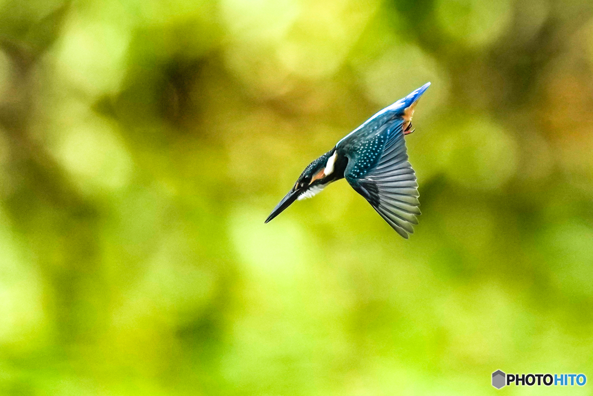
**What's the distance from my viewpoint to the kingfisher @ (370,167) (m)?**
0.560 meters or so.

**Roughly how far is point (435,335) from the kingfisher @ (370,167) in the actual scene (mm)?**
Somewhere around 344 millimeters.

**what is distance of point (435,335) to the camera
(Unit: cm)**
Approximately 83.9 centimeters.

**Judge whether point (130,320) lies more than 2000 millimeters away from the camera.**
no

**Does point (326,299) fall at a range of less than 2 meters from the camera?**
yes

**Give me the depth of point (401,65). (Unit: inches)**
Estimated at 33.0 inches.

